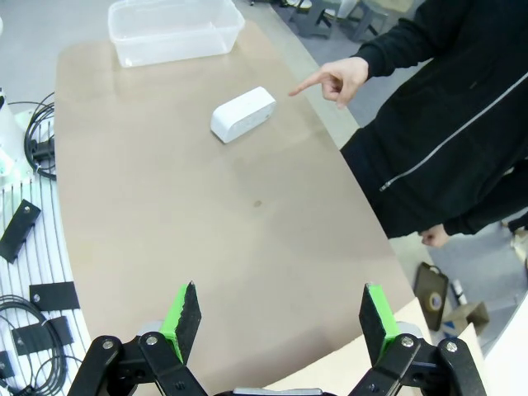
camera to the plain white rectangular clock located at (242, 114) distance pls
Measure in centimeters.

55.1cm

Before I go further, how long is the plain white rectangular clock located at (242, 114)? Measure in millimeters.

144mm

